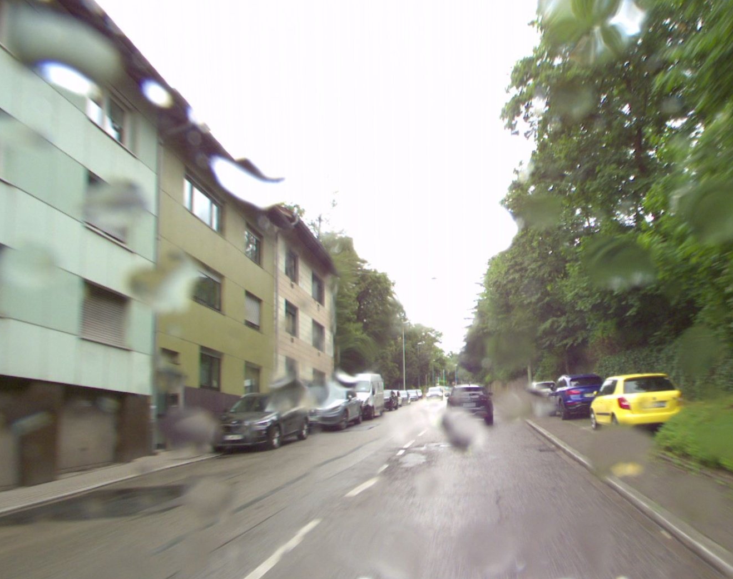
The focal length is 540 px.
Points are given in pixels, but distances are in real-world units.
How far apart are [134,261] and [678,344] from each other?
1587cm

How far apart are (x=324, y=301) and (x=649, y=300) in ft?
66.4

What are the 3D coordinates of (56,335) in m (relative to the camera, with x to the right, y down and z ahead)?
(-6.40, 1.08, 12.98)

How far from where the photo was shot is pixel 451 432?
16669 mm

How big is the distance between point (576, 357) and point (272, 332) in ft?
60.2

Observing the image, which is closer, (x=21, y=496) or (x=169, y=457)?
(x=21, y=496)

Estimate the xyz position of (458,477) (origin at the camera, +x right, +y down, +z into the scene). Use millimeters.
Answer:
(1517, 3025, 8431)

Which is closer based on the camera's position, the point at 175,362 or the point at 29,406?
the point at 29,406

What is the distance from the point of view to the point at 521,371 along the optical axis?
174 ft

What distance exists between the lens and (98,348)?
14.1 metres

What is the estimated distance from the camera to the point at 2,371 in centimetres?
1149

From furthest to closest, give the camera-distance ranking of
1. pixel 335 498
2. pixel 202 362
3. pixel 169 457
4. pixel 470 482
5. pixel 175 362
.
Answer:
pixel 202 362 > pixel 175 362 > pixel 169 457 > pixel 470 482 > pixel 335 498

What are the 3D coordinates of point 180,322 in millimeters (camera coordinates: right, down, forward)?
(-5420, 1111, 17844)

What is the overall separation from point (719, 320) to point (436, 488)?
884 centimetres

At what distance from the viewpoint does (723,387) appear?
11859 mm

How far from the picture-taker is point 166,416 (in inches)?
669

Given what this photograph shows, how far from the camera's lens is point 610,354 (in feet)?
78.6

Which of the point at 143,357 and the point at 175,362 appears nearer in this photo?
the point at 143,357

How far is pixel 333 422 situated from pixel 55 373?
408 inches

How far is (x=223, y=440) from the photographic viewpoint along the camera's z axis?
15.2 m

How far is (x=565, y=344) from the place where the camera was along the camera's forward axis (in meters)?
32.0

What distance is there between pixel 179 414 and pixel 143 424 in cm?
180

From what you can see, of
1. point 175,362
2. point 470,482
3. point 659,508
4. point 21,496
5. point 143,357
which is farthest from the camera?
point 175,362
